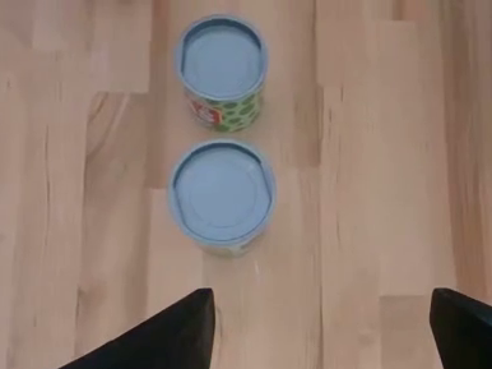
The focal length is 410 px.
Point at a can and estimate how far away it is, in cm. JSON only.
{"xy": [221, 55], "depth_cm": 28.9}
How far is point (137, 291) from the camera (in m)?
0.314
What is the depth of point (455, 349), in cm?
9.4
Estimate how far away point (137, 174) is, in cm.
32.4
